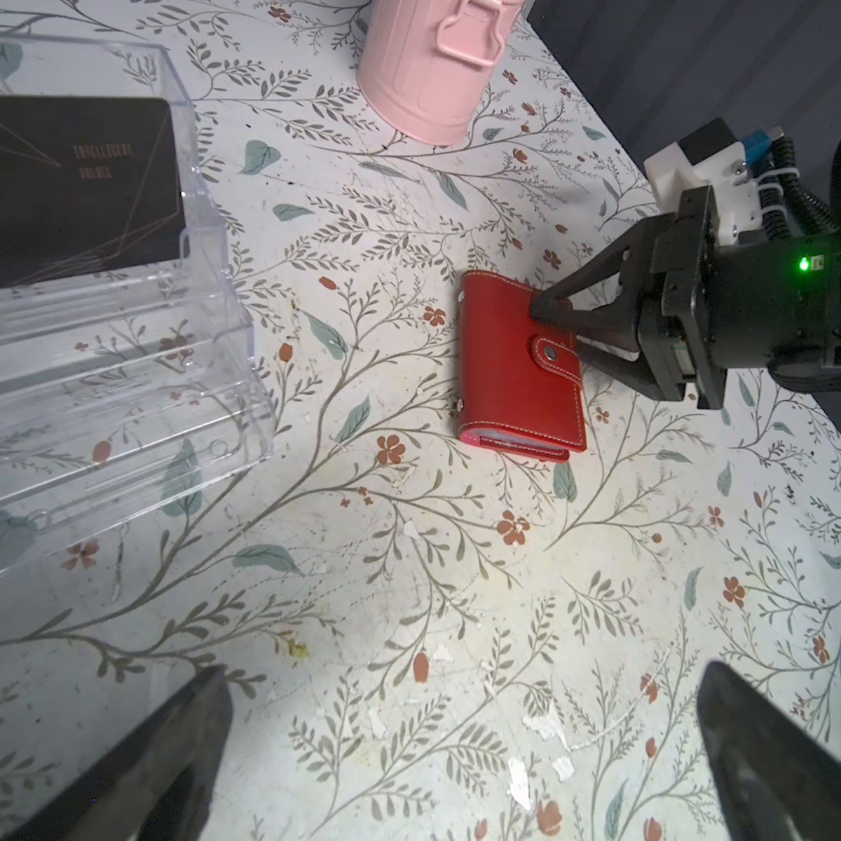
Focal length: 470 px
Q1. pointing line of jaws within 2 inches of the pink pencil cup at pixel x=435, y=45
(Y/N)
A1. N.

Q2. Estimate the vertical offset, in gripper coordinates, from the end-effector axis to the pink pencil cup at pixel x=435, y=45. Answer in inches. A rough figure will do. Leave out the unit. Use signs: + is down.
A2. -6

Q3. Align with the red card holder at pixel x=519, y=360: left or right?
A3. right

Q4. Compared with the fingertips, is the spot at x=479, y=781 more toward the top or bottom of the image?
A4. Bottom.

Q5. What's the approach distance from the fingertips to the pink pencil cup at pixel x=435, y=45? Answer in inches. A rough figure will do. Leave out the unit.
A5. 12

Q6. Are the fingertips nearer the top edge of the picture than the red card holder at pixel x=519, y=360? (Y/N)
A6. N.

